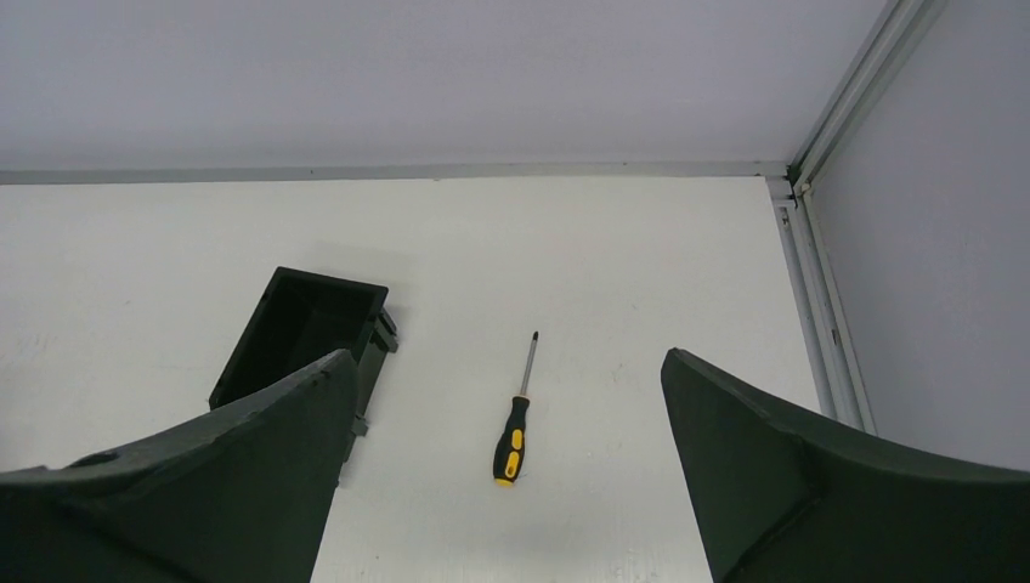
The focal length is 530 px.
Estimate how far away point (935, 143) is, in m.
0.443
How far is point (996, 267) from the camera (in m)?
0.384
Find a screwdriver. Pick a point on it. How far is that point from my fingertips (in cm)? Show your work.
Where the fingertips would meet: at (511, 359), depth ≈ 14.9 cm
Screwdriver: at (509, 454), depth ≈ 47.3 cm
Forward = object depth - fingertip depth = 47.3 - 14.9 = 32.4 cm
Right of the fingertips ≈ -0.4 cm
Down from the fingertips ≈ 12.5 cm
Straight-line distance = sqrt(forward^2 + right^2 + down^2) = sqrt(32.4^2 + (-0.4)^2 + 12.5^2) = 34.7 cm
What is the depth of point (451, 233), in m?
0.617
